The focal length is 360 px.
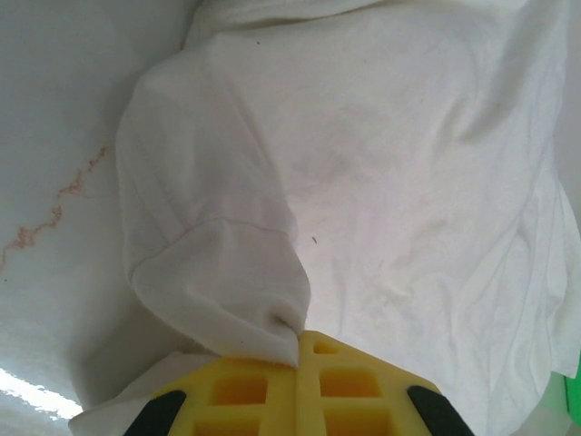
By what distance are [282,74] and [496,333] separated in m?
0.344

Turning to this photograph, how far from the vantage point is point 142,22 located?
124mm

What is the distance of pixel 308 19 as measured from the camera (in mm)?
157

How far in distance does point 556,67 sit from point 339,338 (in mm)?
283

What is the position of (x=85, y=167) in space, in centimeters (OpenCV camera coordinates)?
(-7.2, -1.8, 12.5)

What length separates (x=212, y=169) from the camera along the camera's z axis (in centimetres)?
13.6

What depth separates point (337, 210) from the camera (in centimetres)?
19.8

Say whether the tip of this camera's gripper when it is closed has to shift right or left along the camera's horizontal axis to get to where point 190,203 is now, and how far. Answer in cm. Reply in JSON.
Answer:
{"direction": "left", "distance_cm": 3.8}

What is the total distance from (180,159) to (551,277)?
0.458 meters

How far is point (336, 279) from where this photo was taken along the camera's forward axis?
21.1 centimetres

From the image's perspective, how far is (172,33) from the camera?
0.130 m

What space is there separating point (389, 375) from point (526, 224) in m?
0.339

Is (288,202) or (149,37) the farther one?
(288,202)

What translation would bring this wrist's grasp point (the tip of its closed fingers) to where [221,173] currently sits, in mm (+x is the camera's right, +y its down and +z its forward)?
(-28, -52, 44)

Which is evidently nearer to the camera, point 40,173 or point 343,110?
point 40,173

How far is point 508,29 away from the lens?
0.239 metres

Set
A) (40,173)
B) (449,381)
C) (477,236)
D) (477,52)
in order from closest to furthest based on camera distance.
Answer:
(40,173)
(477,52)
(477,236)
(449,381)

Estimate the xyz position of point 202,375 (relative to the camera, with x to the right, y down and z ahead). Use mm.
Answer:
(-17, 31, 69)

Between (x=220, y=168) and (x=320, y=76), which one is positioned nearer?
(x=220, y=168)

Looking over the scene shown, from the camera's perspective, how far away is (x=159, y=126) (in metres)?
0.126

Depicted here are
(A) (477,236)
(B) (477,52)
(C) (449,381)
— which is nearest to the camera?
(B) (477,52)

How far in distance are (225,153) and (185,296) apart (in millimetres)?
63

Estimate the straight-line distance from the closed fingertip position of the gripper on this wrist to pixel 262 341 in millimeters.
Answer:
17

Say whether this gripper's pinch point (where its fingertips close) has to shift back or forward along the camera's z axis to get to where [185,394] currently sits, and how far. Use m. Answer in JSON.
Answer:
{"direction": "back", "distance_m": 0.031}

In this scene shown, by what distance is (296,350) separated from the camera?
0.257 ft

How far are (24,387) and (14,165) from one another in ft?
0.266

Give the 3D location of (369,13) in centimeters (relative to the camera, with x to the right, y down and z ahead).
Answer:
(3.7, -9.7, 16.8)
